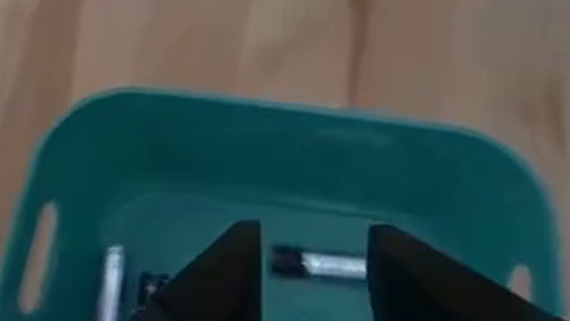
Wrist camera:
> Estimate the distance from the camera to the spot at [493, 193]. In m, please.
0.198 metres
> Would you say the spot at [127, 180] sits under 0.4 metres away from the camera? Write 1 for yes and 0 for no.
1
> Which has the larger depth value, the teal tray near [280, 174] or the spot at [438, 48]?
The spot at [438, 48]
> Quick one: depth of the spot at [453, 31], in m?
0.271 metres
> Estimate the distance that separates the teal tray near [280, 174] and the spot at [280, 297]. In m, please.
0.044 metres
> Distance of the spot at [280, 297] from the lens, in m?
0.222 metres
